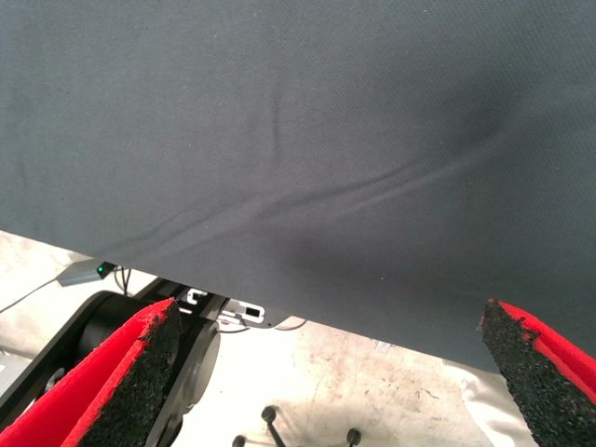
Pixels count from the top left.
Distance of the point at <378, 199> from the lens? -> 144 mm
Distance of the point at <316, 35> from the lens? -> 119 mm
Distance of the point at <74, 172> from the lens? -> 164 mm
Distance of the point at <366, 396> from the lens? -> 1566 mm
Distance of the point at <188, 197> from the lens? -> 159 mm
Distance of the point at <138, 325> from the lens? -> 83 mm
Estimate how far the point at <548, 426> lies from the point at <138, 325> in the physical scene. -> 91 mm
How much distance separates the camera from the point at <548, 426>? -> 73 mm
